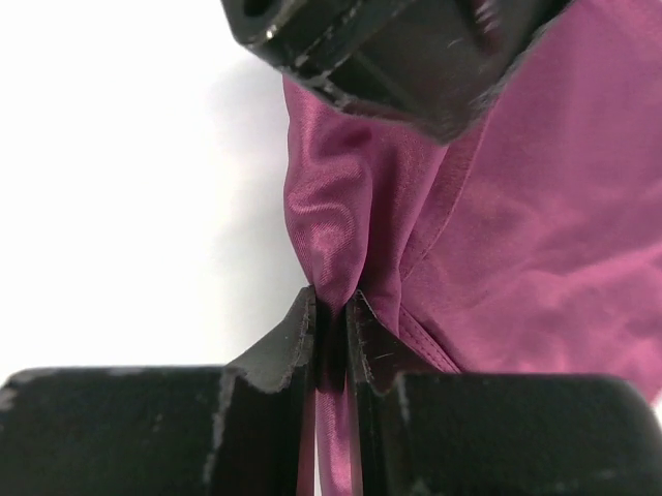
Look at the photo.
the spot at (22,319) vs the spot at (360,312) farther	spot at (22,319)
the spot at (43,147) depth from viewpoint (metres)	0.144
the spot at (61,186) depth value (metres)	0.148
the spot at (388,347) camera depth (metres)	0.091
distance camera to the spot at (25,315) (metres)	0.154
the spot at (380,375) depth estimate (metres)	0.074
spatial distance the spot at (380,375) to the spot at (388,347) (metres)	0.018
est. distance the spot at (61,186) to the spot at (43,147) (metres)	0.014
